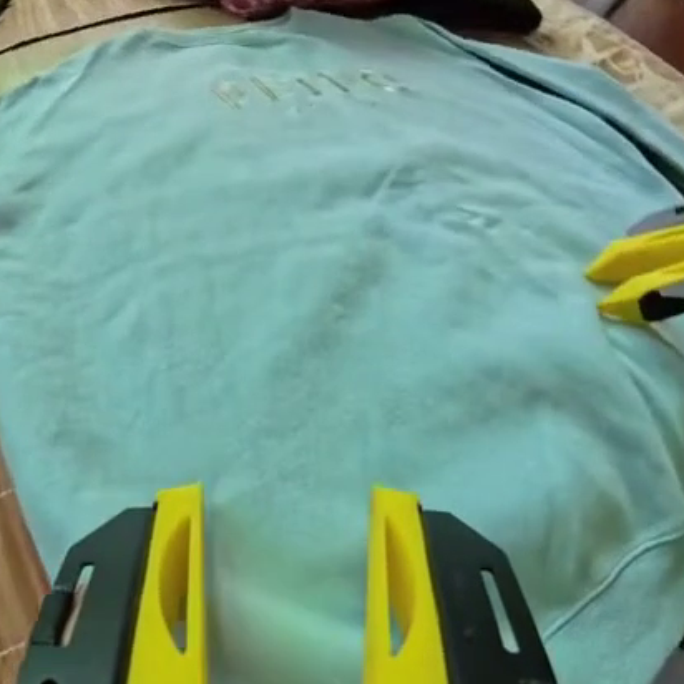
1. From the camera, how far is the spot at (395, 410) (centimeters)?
23.9
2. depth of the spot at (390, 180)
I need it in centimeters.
37.2
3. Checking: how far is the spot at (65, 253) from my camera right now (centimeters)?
28.2
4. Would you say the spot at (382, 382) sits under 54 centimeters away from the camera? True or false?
True.
